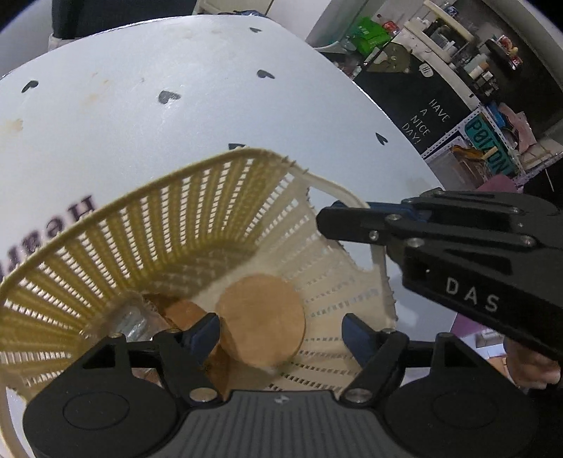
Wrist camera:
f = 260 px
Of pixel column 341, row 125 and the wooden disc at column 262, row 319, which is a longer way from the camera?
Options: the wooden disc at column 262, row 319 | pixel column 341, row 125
pixel column 341, row 125
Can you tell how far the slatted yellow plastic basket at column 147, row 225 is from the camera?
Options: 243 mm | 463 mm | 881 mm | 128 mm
128 mm
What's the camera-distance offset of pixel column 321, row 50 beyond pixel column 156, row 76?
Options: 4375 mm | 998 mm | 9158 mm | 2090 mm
998 mm
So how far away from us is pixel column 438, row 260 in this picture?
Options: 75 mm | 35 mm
75 mm
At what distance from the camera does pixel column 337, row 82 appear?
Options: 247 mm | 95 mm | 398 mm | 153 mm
398 mm
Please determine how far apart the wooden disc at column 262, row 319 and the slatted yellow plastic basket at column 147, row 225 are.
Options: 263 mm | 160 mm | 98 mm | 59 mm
98 mm
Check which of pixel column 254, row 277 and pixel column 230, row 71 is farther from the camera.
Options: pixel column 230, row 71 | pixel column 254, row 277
pixel column 230, row 71
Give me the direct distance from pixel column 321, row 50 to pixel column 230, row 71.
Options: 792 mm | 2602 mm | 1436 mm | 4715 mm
1436 mm
